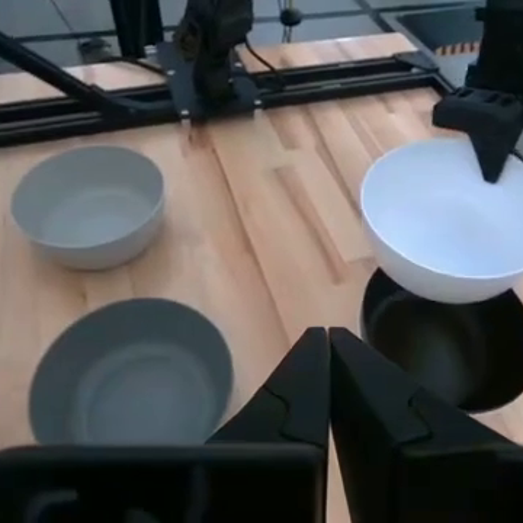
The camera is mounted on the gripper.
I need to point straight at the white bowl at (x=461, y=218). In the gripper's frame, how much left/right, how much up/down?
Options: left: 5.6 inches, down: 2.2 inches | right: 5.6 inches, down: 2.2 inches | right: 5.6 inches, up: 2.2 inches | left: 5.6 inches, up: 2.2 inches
right: 5.6 inches, down: 2.2 inches
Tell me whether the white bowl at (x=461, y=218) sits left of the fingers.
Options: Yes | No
No
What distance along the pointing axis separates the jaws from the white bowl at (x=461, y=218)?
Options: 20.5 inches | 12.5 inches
12.5 inches
